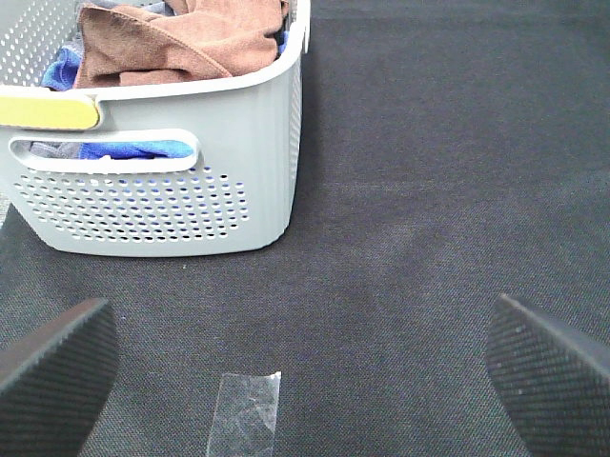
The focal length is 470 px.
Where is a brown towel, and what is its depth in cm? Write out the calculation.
Pixel: (182, 43)
Endpoints: (83, 45), (275, 38)
Size in the image = √((275 − 83)² + (45 − 38)²) = 192 px
Real size ≈ 18.8 cm
Distance = focal length × real size / size in the image = 470 × 18.8 / 192 = 46.0 cm
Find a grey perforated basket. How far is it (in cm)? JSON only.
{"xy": [192, 106], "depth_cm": 28.0}
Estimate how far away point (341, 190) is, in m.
0.473
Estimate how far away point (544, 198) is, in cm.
46.4
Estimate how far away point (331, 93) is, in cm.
57.5
